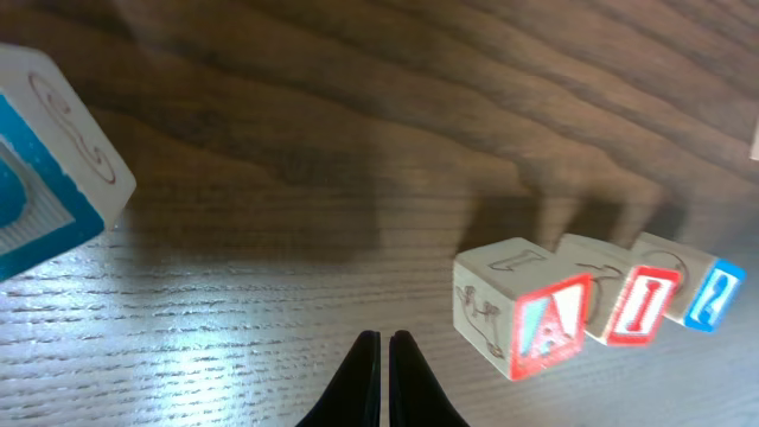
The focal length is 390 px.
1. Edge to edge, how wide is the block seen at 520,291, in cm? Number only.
4.2
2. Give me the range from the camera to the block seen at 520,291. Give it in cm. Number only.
10.8
